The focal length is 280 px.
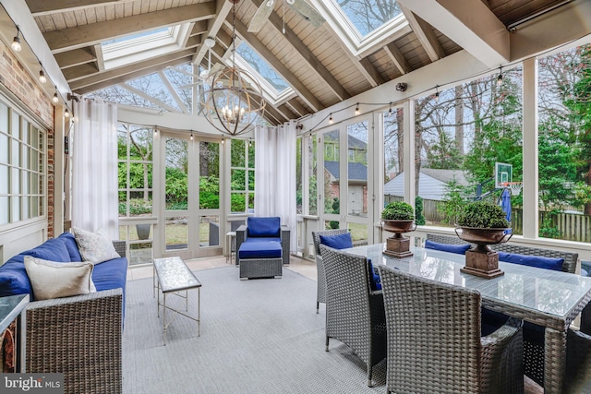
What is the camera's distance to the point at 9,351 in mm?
1242

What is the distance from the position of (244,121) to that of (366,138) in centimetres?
265

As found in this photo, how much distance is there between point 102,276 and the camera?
8.80 ft

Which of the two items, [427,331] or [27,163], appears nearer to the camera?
[427,331]

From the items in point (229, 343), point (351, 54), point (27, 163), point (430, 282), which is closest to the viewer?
point (430, 282)

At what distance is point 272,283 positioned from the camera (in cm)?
402

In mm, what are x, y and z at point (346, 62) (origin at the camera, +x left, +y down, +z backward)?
(-761, -2003, -4160)

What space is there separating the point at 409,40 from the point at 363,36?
1.99ft

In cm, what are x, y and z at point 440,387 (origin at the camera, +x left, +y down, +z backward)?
(-73, 95, -140)

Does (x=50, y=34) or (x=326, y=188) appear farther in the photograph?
(x=326, y=188)

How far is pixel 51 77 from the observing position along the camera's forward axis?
9.98 feet

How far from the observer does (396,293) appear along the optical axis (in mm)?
1528

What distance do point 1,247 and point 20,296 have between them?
1.39m

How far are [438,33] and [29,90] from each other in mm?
4445

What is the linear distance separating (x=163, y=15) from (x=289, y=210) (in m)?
3.73

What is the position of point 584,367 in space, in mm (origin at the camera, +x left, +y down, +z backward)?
(-1399, 826, -1354)

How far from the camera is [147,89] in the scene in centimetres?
486

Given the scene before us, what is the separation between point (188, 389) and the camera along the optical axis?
1.85m

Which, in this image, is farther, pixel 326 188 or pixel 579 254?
pixel 326 188

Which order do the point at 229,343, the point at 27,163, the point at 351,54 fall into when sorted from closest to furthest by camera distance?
the point at 229,343, the point at 27,163, the point at 351,54

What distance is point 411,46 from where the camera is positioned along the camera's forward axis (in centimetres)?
352

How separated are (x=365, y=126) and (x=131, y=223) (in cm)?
425

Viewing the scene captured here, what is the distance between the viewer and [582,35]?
241 cm
